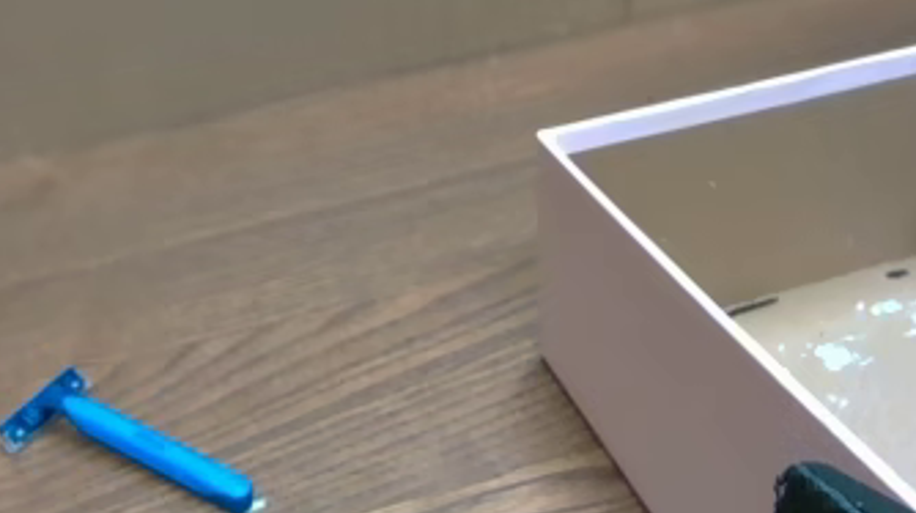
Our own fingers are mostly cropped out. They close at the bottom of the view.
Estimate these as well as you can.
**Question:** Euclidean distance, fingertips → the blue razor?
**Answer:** 26.2 centimetres

